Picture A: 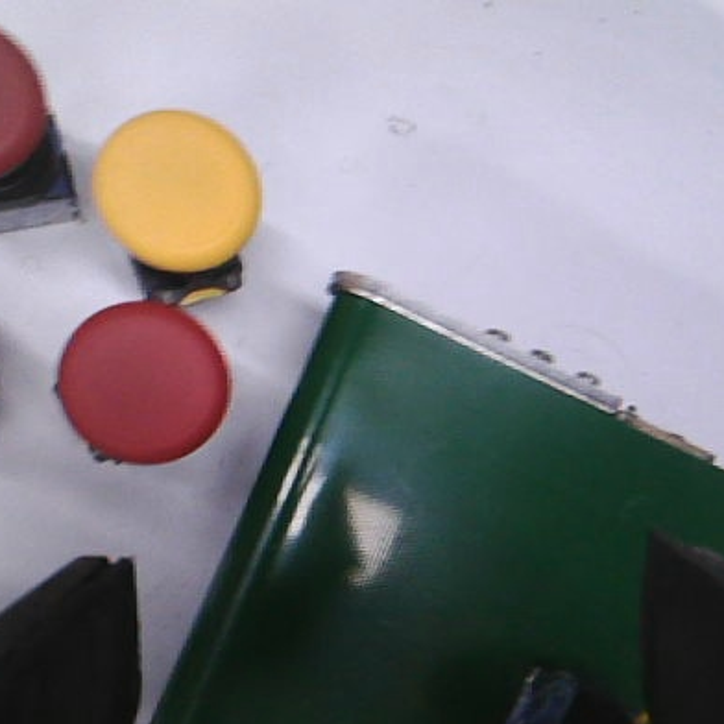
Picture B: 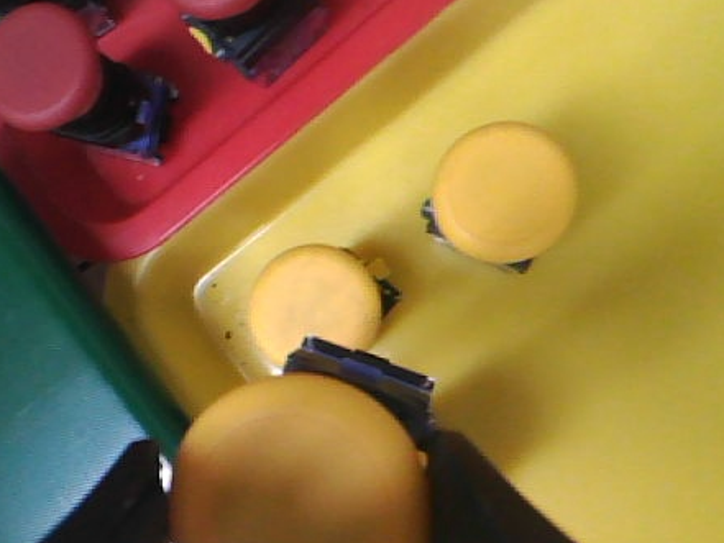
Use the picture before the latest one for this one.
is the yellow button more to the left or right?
left
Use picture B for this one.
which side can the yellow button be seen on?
right
